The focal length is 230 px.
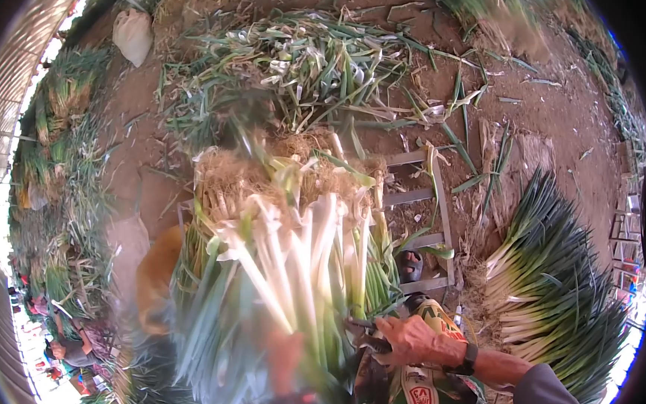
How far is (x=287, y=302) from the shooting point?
0.46 m

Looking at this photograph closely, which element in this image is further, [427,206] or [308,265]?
[427,206]

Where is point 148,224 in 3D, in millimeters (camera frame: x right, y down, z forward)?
(-1239, 138, 1287)

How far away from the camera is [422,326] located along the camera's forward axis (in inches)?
14.31

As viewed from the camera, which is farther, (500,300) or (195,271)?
(500,300)

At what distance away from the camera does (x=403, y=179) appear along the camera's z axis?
108.0 centimetres

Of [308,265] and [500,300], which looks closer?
[308,265]

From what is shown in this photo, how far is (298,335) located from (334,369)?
17.5 centimetres

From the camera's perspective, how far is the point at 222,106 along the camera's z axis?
3.509 ft

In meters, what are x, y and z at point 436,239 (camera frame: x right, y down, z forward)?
(0.437, 0.135, 0.796)

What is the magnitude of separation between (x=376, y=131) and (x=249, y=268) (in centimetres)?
92.4

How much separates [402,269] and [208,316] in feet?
2.83

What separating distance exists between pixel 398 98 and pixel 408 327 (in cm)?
109.0

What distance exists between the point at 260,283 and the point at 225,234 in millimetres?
131

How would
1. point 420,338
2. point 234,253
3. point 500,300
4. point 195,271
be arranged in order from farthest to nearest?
point 500,300
point 195,271
point 234,253
point 420,338

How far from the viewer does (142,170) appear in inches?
51.63

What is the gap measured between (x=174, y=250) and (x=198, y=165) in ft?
1.84

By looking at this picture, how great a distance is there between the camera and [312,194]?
0.54m

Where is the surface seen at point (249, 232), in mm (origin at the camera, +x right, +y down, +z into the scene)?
(-161, 66, 484)

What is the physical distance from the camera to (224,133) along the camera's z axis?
112.8cm

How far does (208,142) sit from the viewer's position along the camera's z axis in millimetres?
1146

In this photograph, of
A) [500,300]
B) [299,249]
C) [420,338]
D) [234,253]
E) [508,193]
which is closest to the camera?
[420,338]

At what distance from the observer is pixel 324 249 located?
542mm
